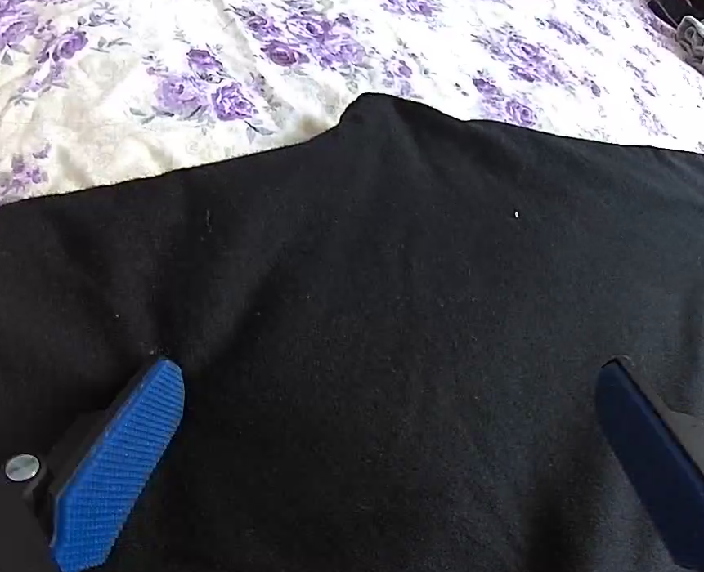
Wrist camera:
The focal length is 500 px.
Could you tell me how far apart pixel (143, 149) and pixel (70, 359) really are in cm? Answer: 7.5 centimetres
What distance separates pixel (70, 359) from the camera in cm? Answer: 9.0 centimetres
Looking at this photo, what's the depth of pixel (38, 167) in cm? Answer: 12.3 centimetres
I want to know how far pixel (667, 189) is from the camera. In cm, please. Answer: 24.6 centimetres
